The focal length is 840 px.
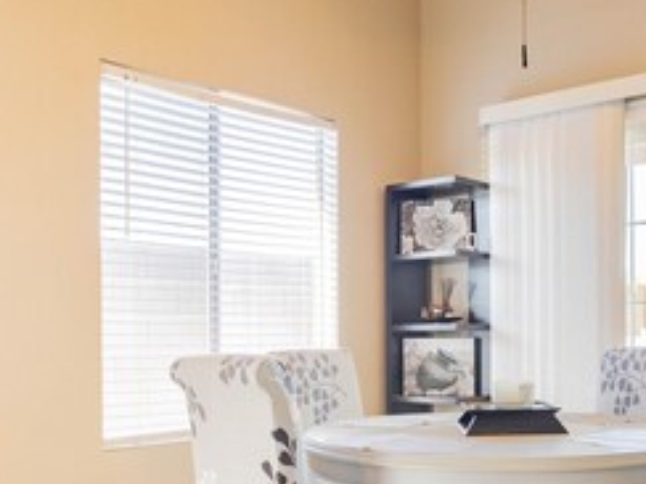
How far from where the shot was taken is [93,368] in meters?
3.45

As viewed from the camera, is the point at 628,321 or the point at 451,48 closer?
the point at 628,321

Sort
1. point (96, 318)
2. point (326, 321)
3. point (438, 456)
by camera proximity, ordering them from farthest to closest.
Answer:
point (326, 321) > point (96, 318) > point (438, 456)

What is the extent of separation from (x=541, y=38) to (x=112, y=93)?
6.37 feet

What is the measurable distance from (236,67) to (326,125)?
0.54 meters

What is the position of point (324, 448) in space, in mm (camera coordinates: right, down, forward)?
(6, 513, 2092)

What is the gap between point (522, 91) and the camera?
13.7ft

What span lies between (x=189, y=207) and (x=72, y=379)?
87 cm

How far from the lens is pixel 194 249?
383 cm

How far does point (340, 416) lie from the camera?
308 centimetres

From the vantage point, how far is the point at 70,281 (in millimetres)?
3432

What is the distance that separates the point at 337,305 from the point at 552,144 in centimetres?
131

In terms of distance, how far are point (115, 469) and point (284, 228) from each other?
133 cm

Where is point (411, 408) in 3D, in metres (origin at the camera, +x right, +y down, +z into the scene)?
(0.46, 0.87, 4.36)

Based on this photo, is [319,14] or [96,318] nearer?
[96,318]

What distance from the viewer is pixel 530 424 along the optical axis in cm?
213

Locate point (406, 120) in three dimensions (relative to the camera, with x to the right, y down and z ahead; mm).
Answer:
(469, -648, 4658)

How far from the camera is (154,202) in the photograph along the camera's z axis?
12.2 ft

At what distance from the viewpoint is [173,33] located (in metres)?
3.78

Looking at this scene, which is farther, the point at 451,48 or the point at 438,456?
the point at 451,48

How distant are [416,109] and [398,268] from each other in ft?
2.95

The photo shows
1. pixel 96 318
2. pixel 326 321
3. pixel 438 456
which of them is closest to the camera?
pixel 438 456

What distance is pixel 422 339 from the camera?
4332 mm
